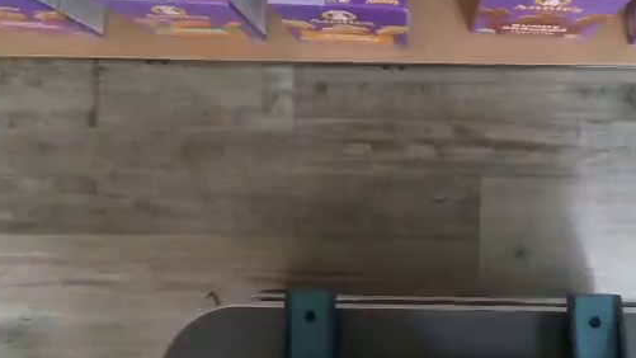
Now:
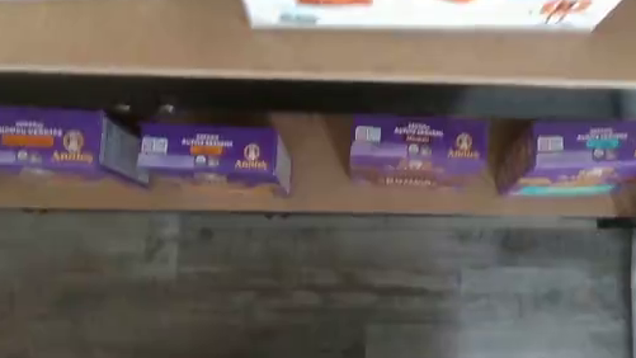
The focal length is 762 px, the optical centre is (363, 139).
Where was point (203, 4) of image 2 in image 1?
out of view
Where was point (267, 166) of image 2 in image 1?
[398, 3]
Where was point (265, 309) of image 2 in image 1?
[380, 161]
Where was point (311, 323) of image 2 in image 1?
[426, 175]
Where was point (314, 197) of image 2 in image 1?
[431, 47]
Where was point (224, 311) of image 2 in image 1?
[339, 163]
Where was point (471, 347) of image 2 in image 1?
[589, 200]
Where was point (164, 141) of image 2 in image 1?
out of view
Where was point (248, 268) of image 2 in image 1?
[362, 121]
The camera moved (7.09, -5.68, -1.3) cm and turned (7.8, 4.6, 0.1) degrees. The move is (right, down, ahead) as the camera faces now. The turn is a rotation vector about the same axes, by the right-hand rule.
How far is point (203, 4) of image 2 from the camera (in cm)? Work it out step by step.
Match in image 1: out of view, so can't triangulate
Estimated depth ≈ 31.9 cm
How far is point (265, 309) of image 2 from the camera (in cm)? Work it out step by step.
Match in image 1: (380, 161)
Lens distortion: small
Without the rotation = (380, 161) rotated by (-7.8, -4.6, -0.1) degrees = (319, 266)
Disparity in x = 319 − 265 = 54 px
Pixels from centre = 319 − 363 = -44 px
Depth = (focal length × move right − pixels from centre × move ahead) / disparity = (762 × 7.09 − (-44) × (-1.3)) / 54 = (5402.58 − 57.2) / 54 = 5345.38 / 54 = 99.0 cm
